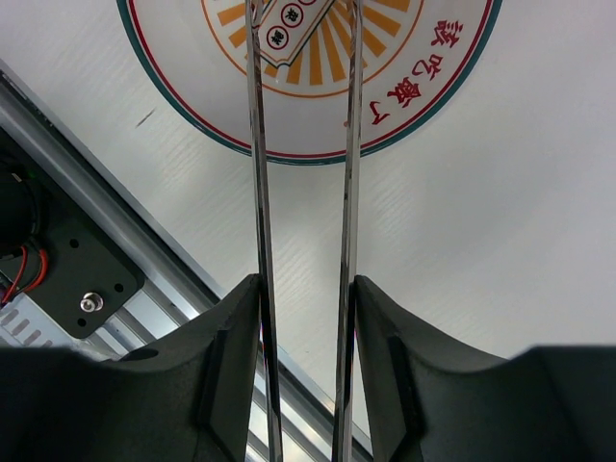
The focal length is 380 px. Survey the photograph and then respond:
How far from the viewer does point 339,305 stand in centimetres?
24.9

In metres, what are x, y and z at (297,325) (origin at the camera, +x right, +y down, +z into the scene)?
(-0.010, 0.062, 0.259)

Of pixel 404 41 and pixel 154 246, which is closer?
pixel 404 41

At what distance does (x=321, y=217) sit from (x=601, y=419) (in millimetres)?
212

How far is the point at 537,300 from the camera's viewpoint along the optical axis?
0.809 ft

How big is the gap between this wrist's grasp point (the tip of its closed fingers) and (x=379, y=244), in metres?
0.104

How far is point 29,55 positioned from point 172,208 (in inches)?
4.83

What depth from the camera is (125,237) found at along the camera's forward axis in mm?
249

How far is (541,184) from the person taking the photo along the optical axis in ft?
0.748

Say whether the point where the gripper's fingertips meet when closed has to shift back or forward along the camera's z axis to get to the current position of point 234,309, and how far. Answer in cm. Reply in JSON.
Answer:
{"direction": "back", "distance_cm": 4.3}

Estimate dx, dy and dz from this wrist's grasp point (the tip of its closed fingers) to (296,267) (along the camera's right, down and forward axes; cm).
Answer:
(-0.8, 0.2, 10.0)

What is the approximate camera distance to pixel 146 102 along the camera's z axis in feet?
0.748

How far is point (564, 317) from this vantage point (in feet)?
0.815

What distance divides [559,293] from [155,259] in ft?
0.884

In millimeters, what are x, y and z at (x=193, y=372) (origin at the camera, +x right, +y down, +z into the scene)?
(-20, 24, 65)

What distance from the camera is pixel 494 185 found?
23.0 cm

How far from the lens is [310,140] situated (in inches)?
8.52

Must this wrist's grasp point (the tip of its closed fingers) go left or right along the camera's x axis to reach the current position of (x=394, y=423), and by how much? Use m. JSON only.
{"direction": "right", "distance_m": 0.019}

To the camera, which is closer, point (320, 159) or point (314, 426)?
point (320, 159)

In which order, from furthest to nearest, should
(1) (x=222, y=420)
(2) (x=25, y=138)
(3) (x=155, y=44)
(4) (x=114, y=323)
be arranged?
(4) (x=114, y=323)
(2) (x=25, y=138)
(3) (x=155, y=44)
(1) (x=222, y=420)

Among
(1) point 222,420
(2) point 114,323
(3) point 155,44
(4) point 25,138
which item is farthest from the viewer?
(2) point 114,323

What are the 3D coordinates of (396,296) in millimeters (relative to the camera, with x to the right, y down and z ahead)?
(56, 41, 250)

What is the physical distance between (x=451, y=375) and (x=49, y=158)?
0.274 meters

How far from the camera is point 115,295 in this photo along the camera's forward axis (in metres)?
0.252

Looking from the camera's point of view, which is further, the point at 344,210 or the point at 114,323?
the point at 114,323

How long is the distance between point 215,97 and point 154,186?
7.1 cm

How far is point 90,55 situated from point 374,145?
0.582 ft
